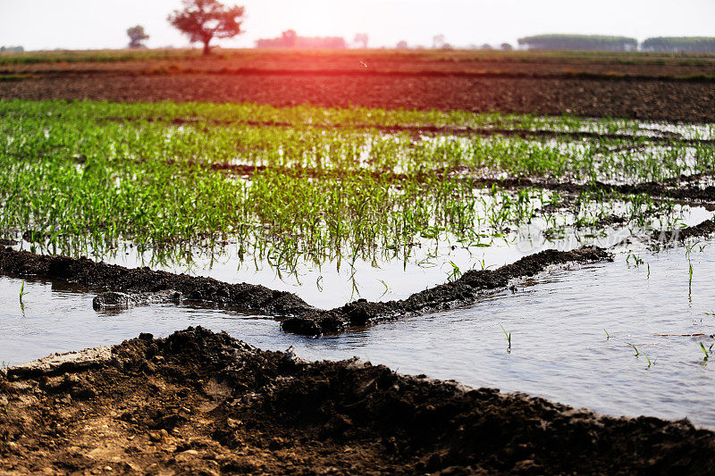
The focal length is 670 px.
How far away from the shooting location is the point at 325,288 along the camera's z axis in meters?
5.73

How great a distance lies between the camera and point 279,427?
3.29 m

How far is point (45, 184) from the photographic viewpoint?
29.2ft

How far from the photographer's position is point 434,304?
5.14 m

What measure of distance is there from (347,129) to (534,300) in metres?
11.3

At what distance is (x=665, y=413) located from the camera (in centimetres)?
335

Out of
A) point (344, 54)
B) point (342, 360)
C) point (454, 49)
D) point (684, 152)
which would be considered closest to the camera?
point (342, 360)

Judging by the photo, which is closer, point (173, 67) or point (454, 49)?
point (173, 67)

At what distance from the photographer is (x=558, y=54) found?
59812 mm

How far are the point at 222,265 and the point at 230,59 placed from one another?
49.1 meters

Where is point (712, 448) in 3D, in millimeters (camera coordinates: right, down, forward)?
(1383, 821, 2619)

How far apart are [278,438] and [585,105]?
66.3 ft

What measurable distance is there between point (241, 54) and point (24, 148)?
5126 centimetres

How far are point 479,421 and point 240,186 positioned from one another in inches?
239

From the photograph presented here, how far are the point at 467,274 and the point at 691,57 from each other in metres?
49.0

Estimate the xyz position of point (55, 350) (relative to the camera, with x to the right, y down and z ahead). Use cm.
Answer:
(-195, 73, 435)

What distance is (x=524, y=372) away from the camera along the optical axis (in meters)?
3.83

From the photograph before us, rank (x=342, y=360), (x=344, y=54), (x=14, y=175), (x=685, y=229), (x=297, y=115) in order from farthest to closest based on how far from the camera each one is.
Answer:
1. (x=344, y=54)
2. (x=297, y=115)
3. (x=14, y=175)
4. (x=685, y=229)
5. (x=342, y=360)

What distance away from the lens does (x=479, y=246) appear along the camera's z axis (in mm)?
6820

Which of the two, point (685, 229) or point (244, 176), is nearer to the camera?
point (685, 229)

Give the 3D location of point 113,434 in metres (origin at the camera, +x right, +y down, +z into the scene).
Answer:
(-1.16, 0.93, 3.20)

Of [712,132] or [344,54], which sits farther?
[344,54]

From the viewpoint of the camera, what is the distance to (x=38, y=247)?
704 cm
